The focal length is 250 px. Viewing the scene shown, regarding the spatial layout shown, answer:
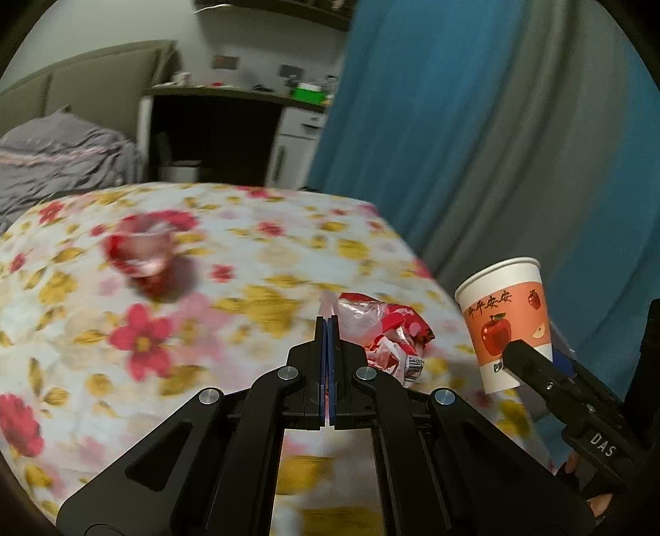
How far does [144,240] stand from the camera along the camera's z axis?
0.201 m

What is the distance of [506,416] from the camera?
0.213 meters

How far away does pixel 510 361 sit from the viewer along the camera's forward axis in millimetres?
113

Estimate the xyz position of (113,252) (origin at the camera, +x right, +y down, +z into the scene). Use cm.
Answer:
(-21.4, -1.1, 18.3)

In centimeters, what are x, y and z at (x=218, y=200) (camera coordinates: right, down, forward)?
(-19.0, -11.0, 40.2)

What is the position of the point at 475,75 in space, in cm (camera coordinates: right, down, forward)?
(34.7, -43.9, 38.7)

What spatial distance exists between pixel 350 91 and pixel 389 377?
1.165 metres

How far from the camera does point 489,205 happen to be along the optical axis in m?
0.423

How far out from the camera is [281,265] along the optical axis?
32.0 centimetres

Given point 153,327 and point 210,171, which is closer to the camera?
point 153,327

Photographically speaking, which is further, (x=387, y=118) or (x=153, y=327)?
(x=387, y=118)

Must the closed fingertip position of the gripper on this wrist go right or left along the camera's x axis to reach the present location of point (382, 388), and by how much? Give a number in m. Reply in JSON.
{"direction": "right", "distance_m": 0.018}

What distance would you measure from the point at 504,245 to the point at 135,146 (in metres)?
1.483

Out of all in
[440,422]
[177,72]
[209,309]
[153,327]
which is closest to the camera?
[440,422]

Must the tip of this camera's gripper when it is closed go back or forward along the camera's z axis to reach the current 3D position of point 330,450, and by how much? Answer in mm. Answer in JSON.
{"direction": "forward", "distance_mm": 30}

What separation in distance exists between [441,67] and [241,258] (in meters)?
0.707

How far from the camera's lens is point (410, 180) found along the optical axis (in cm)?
64.7

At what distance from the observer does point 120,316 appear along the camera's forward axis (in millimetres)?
182

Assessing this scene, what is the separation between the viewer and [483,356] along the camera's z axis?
142 millimetres

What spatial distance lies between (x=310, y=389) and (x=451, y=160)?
1.898 feet

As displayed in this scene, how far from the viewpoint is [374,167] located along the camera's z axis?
80.7cm

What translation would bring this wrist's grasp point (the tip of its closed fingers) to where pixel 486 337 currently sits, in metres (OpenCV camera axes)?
(0.108, 0.016, 0.010)

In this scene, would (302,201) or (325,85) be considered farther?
(325,85)

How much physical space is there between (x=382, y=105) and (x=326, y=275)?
0.730 meters

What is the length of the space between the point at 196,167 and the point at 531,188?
4.887 feet

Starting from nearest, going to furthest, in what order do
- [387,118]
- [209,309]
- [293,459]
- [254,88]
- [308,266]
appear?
1. [293,459]
2. [209,309]
3. [308,266]
4. [387,118]
5. [254,88]

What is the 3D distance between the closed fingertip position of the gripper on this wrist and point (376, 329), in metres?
0.027
